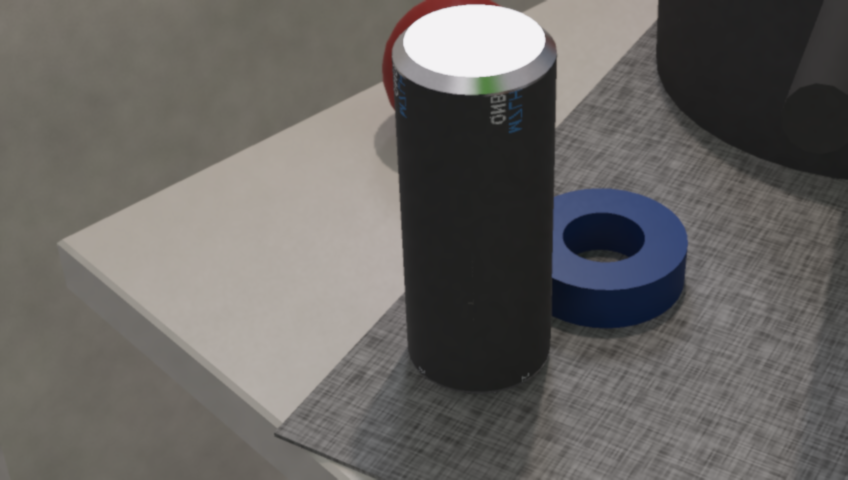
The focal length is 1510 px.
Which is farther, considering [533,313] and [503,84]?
[533,313]

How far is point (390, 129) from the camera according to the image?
69.1cm

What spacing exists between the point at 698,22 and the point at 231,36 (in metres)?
0.261

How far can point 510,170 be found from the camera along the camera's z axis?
0.485 meters

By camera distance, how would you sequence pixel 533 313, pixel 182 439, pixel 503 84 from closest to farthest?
pixel 503 84
pixel 533 313
pixel 182 439

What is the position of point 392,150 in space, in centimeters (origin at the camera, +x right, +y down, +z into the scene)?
(-1.4, -4.0, 67.7)

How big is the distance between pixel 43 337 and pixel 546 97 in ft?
1.343

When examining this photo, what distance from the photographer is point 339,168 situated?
26.28 inches

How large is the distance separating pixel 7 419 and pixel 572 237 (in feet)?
1.182

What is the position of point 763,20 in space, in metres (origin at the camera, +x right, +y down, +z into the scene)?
(0.139, -0.090, 0.620)

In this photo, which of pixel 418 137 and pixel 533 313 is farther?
pixel 533 313

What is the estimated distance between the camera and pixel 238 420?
1.861ft

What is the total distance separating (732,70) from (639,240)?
10.0 centimetres

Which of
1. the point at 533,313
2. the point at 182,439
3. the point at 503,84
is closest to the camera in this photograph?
the point at 503,84

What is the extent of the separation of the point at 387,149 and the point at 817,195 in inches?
7.40

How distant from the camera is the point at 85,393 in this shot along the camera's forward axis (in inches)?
32.92

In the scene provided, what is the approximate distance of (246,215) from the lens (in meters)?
0.642

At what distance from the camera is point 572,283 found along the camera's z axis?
0.565 meters

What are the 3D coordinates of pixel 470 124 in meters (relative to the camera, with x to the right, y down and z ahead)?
(0.015, -0.036, 0.471)

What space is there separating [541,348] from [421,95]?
0.119 m

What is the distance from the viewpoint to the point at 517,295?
518 millimetres

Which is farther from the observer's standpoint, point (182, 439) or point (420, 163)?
point (182, 439)

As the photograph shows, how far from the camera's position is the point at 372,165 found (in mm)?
668
